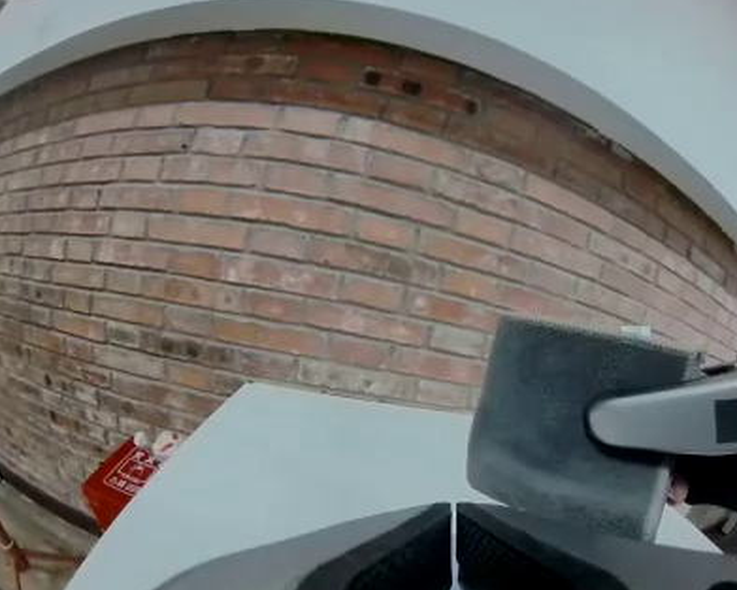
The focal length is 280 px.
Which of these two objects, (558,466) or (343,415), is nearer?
(558,466)

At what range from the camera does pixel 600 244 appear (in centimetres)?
51.9

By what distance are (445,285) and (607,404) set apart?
0.46m

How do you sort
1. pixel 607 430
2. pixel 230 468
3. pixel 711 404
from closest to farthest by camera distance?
pixel 711 404 → pixel 607 430 → pixel 230 468

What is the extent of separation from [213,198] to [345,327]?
36.3 cm

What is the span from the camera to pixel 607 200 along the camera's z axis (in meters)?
0.51

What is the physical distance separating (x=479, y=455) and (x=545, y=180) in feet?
1.94

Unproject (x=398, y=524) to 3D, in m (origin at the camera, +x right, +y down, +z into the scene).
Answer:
(0.006, 0.075, 0.074)

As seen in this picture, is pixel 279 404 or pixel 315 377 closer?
pixel 279 404

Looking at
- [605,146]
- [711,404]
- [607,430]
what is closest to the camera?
[711,404]

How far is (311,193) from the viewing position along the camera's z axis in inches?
21.76

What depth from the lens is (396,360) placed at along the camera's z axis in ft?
1.85

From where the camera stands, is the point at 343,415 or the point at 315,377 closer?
the point at 343,415

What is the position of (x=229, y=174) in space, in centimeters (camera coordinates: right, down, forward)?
(-27.4, -23.7, 56.0)

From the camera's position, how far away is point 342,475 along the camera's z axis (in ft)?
1.10

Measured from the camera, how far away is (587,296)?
20.79 inches

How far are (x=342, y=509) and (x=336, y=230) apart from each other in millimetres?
456

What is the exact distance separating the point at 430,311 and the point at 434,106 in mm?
407

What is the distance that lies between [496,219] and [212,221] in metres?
0.55

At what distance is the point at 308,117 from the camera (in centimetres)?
54.4

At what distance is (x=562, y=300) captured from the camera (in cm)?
53.2

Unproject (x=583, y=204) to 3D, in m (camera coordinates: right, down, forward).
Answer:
(0.450, -0.227, 0.517)

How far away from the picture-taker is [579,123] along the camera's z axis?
502mm
